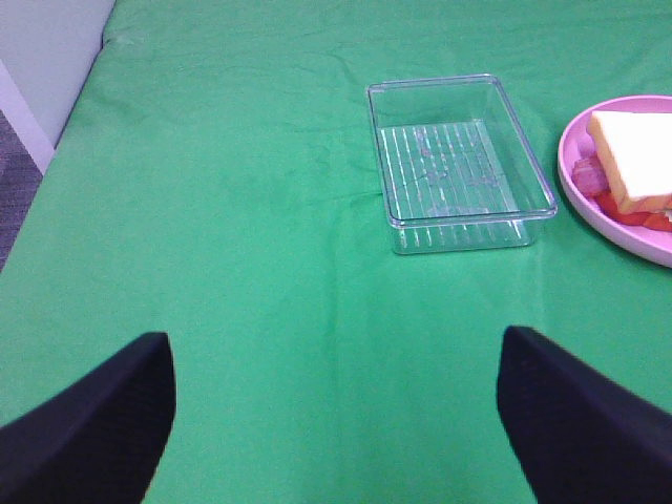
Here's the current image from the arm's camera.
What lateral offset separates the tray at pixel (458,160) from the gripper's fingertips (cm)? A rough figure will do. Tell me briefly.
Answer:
From here, 13 cm to the right.
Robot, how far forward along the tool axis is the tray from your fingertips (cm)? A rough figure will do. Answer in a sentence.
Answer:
It's 41 cm.
